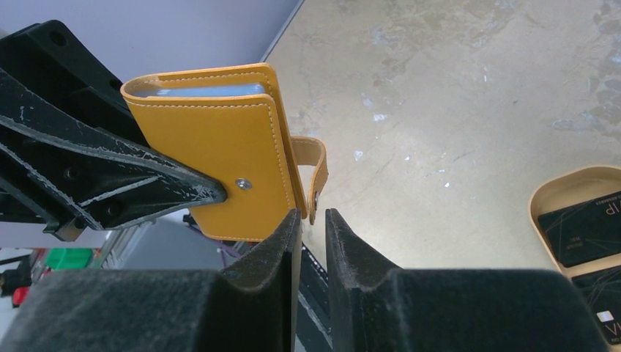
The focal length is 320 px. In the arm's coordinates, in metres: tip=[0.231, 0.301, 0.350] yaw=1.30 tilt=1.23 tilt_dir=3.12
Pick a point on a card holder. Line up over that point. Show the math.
Card holder: pixel (220, 133)
Spot straight below the gripper: (458, 246)
Gap right in the picture ≈ -0.028 m
Gap up in the picture ≈ 0.035 m
Picture right, in the arm's axes = (cos(yaw), sin(yaw)) = (cos(1.30), sin(1.30)) = (0.267, 0.964)
Picture up, in the arm's axes = (-sin(yaw), cos(yaw)) = (-0.964, 0.267)
Move = gap right · picture right + gap up · picture up = -0.028 · (0.267, 0.964) + 0.035 · (-0.964, 0.267) = (-0.041, -0.018) m
Target = tip + move = (0.231, 0.301) + (-0.041, -0.018) = (0.190, 0.283) m
Length of the move = √((-0.041)² + (-0.018)²) = 0.045 m
Already lined up (within 0.02 m)? 0.045 ≥ 0.02, so no
